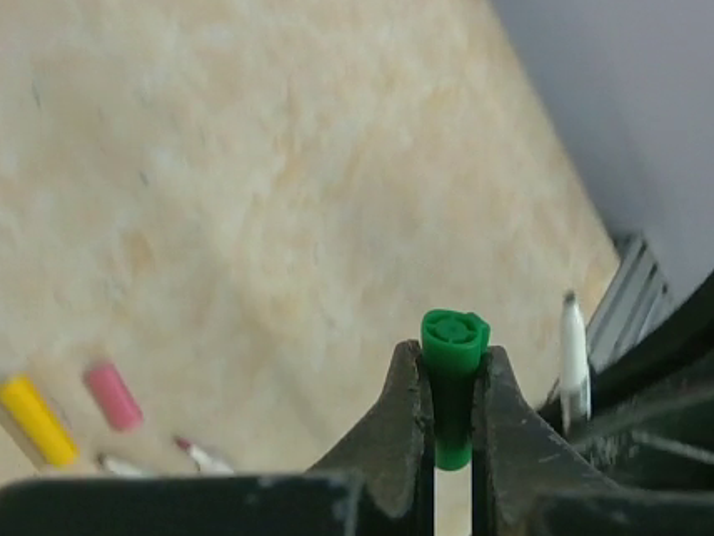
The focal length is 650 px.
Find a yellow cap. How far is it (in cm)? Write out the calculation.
Pixel: (19, 394)
Edge pixels: (7, 381), (69, 463)
Size in the image = √((69 − 7)² + (463 − 381)²) = 103 px
Physical size ≈ 4.1 cm
Depth = focal length × physical size / size in the image = 650 × 4.1 / 103 = 25.9 cm
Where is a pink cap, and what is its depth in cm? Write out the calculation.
Pixel: (104, 381)
Edge pixels: (95, 366), (131, 428)
Size in the image = √((131 − 95)² + (428 − 366)²) = 72 px
Physical size ≈ 3.2 cm
Depth = focal length × physical size / size in the image = 650 × 3.2 / 72 = 28.9 cm
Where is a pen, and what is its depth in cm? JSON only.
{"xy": [574, 381], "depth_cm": 21.1}
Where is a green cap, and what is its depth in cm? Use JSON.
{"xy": [456, 336], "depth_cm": 12.4}
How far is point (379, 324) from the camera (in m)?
0.43
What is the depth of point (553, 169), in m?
0.64
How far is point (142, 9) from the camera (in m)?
0.35
